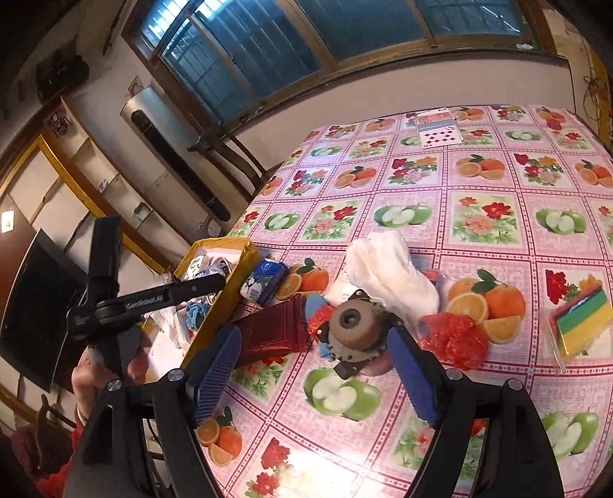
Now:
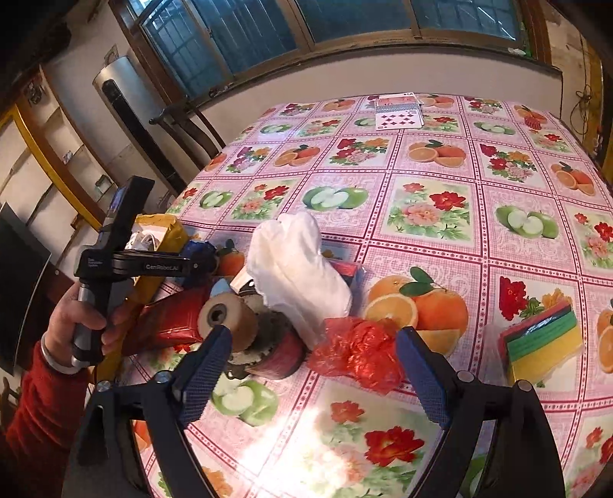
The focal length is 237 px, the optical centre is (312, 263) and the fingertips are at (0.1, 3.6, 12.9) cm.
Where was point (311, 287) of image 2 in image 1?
[407, 292]
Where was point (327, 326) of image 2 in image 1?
[427, 321]
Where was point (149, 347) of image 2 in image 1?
[238, 363]
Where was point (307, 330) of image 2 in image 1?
[410, 327]
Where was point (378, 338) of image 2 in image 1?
[466, 326]
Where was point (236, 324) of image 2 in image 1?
[371, 324]
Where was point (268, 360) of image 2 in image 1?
[384, 355]
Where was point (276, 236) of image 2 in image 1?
[370, 252]
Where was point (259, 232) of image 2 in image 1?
[352, 249]
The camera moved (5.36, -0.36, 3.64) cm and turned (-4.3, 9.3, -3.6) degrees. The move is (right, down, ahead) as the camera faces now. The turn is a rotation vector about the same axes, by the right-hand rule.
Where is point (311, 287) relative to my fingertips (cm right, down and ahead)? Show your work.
Match in image 1: (407, 292)
Lens distortion: too large to triangulate
Estimated depth ≈ 18.2 cm
Right of the camera = (x − centre x) × depth / focal length = (311 − 312) × 18.2 / 237 = -0.1 cm
Down from the camera = (y − centre y) × depth / focal length = (287 − 263) × 18.2 / 237 = 1.8 cm
Offset = (right, down, depth) − fingertips = (-0.1, 1.8, 18.2) − (0.1, 3.6, 12.9) = (-0.2, -1.8, 5.3) cm
If I closed now, would that point be between the fingertips? no
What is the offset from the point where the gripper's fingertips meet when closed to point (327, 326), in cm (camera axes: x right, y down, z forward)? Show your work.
Match in image 1: (427, 321)
Lens distortion: too large to triangulate
Estimated depth ≈ 15.5 cm
Right of the camera = (x − centre x) × depth / focal length = (327 − 312) × 15.5 / 237 = 1.0 cm
Down from the camera = (y − centre y) × depth / focal length = (326 − 263) × 15.5 / 237 = 4.1 cm
Offset = (right, down, depth) − fingertips = (1.0, 4.1, 15.5) − (0.1, 3.6, 12.9) = (0.9, 0.5, 2.6) cm
If I closed now, would that point be between the fingertips? no
